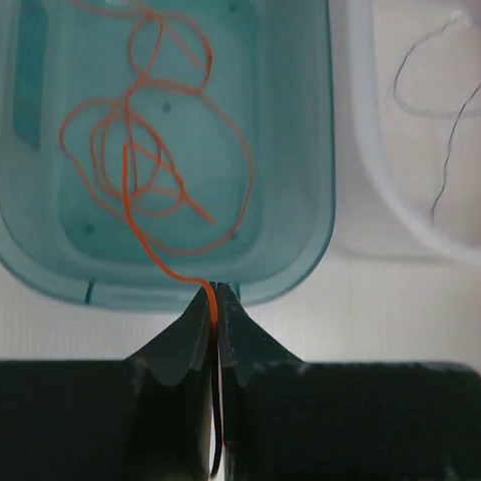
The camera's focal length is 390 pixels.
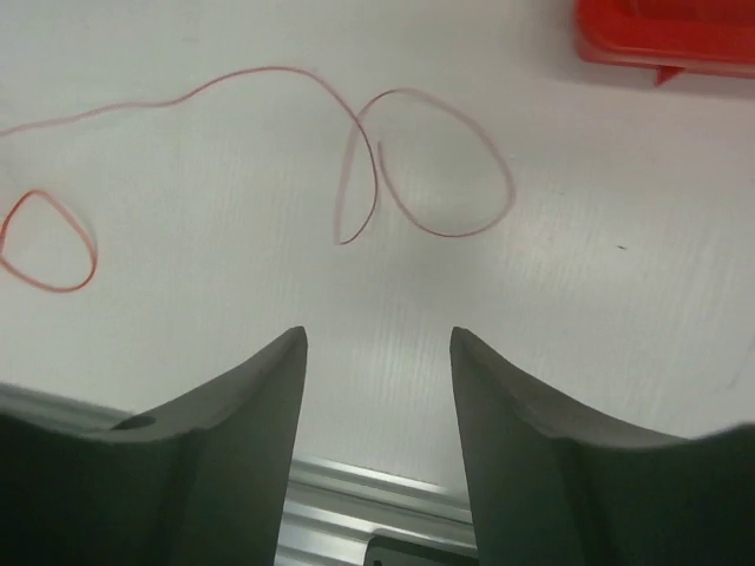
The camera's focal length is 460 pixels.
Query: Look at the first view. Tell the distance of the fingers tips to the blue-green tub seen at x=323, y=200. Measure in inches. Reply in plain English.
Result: It's 6.9 inches.
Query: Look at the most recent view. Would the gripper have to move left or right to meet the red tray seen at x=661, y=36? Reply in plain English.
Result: Right, judging by the image.
